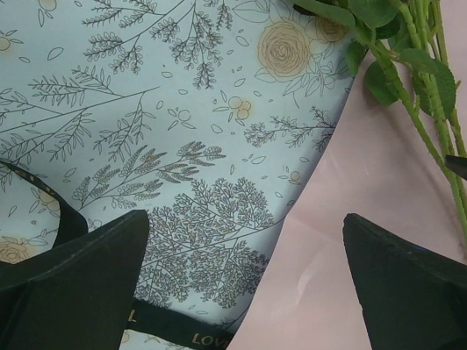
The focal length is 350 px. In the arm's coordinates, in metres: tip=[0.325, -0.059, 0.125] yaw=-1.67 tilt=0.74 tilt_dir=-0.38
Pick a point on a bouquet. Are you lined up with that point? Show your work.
Bouquet: pixel (386, 3)
Where the gripper would land, going straight down: (210, 178)
Error right in the picture: about 0.096 m
Error up in the picture: about 0.109 m
Picture right, in the arm's axes = (cos(yaw), sin(yaw)) = (cos(-1.67), sin(-1.67)) = (-0.099, -0.995)
Picture up, in the arm's axes = (-sin(yaw), cos(yaw)) = (0.995, -0.099)
Move = error right * picture right + error up * picture up = 0.096 * (-0.099, -0.995) + 0.109 * (0.995, -0.099) = (0.099, -0.106) m
Target = tip + move = (0.325, -0.059) + (0.099, -0.106) = (0.424, -0.165) m
Distance to move = sqrt(0.099^2 + (-0.106)^2) = 0.145 m
Lined up (within 0.02 m)? 0.145 >= 0.02, so no
